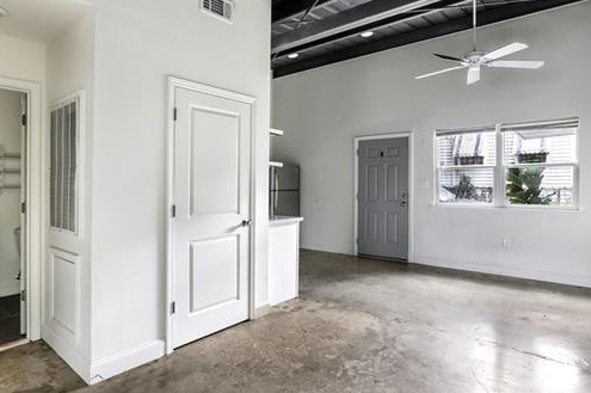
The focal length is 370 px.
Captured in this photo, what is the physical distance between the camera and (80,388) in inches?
95.8

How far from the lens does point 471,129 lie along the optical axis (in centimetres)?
568

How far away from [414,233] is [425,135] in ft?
5.37

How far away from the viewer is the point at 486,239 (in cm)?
562

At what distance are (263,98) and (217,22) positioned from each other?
84cm

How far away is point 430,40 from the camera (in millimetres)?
5890

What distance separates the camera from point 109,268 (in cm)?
259

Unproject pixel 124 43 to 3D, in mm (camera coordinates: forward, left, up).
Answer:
(2598, 1243, 1113)

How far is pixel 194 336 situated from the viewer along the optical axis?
317 centimetres

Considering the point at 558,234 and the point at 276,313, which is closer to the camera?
the point at 276,313

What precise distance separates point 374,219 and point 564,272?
277 cm

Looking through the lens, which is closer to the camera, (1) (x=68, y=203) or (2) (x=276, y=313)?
(1) (x=68, y=203)

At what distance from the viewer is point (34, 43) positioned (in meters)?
2.95

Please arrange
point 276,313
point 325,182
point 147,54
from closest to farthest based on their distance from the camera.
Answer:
point 147,54, point 276,313, point 325,182

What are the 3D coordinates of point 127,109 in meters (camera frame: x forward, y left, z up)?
(2.63, 1.23, 0.64)

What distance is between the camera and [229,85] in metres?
3.40

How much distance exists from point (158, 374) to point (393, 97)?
5457 mm

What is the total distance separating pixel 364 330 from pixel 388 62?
15.3 feet

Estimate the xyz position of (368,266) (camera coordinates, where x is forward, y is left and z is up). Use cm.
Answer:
(608, -118, -114)

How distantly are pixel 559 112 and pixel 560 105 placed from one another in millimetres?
94

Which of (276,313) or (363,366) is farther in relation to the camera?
(276,313)

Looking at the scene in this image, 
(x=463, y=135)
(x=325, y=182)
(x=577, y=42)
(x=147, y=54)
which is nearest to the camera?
(x=147, y=54)

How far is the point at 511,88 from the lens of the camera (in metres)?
5.31
